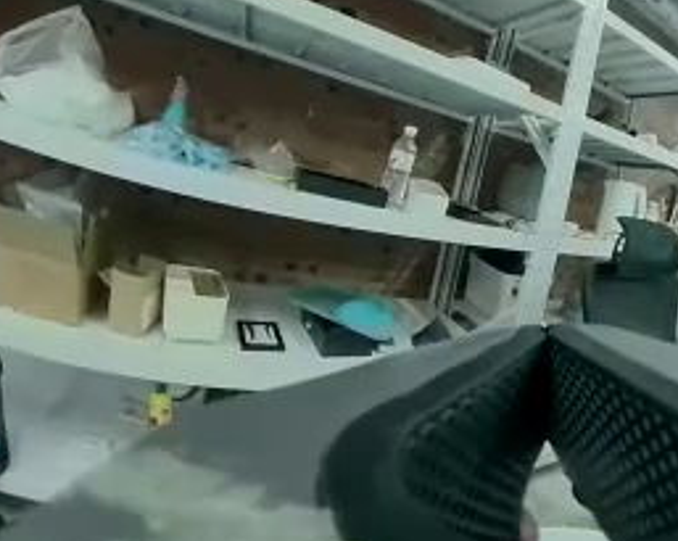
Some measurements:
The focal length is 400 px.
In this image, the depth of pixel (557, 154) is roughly 1.0 m.
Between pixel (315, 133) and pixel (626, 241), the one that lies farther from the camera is pixel (315, 133).
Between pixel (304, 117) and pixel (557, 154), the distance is 0.9 m.
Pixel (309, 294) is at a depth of 1.3 m.
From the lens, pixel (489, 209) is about 1.7 m away.
